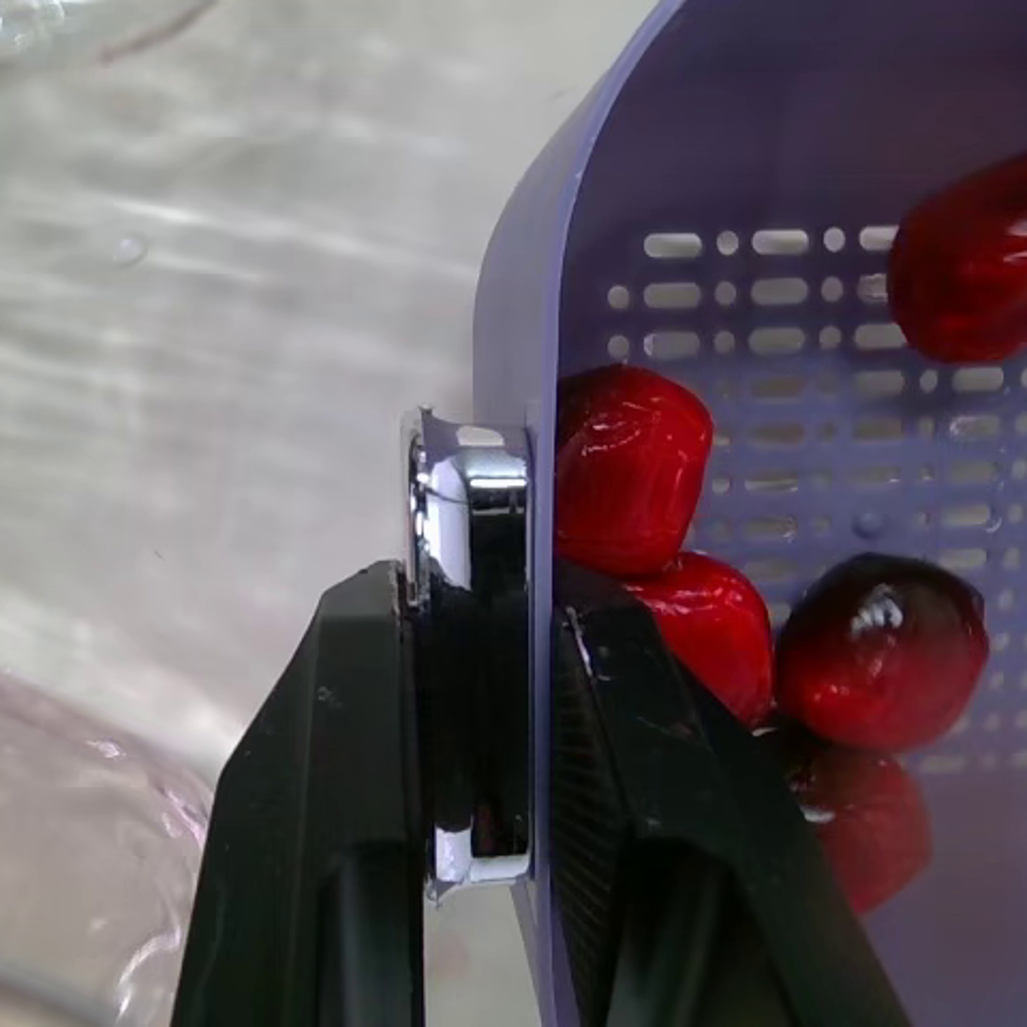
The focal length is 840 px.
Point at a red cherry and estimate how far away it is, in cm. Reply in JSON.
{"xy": [632, 448], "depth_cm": 11.2}
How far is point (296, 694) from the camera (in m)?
0.07
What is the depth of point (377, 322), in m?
0.14
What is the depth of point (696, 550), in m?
0.14
